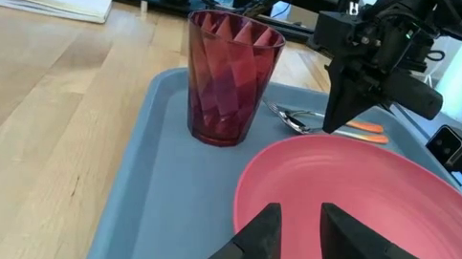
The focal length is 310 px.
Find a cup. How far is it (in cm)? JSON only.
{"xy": [236, 45], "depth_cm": 26.0}
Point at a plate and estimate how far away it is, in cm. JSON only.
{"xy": [313, 169], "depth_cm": 33.2}
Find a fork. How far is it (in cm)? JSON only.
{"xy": [366, 126], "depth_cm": 46.0}
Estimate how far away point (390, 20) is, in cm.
31.7
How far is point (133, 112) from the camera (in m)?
0.340
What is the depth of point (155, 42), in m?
0.508
